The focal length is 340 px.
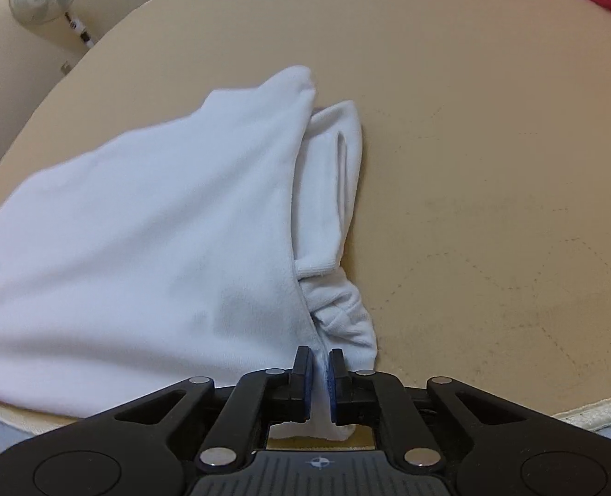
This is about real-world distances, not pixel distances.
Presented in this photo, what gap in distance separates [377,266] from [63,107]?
751mm

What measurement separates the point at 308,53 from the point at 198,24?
357 mm

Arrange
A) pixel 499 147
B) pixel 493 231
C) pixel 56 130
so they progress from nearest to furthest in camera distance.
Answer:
pixel 493 231, pixel 499 147, pixel 56 130

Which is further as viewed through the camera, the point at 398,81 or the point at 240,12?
the point at 240,12

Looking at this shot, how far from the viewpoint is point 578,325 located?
129mm

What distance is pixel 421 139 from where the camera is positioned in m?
0.218

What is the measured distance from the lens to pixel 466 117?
0.722 ft

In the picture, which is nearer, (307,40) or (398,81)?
(398,81)

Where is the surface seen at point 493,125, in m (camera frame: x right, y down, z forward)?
(0.131, -0.090, 0.210)

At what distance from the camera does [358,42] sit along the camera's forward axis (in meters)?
0.318

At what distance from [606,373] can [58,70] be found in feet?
7.889

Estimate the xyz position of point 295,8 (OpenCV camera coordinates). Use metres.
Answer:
(-0.021, -0.362, 0.434)

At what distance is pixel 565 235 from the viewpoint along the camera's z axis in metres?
0.155

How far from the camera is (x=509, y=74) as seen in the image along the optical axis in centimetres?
23.9

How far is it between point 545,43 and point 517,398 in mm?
365

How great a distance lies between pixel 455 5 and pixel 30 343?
57.2 centimetres

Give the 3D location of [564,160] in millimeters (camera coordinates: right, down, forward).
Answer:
(171, -63, 180)

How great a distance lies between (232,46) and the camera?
0.401m

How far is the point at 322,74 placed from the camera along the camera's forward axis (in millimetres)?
294

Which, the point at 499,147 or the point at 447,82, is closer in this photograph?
the point at 499,147

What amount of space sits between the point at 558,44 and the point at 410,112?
0.239 metres

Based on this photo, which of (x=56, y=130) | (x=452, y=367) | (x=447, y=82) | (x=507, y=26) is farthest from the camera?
(x=56, y=130)

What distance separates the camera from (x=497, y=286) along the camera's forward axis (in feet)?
0.504
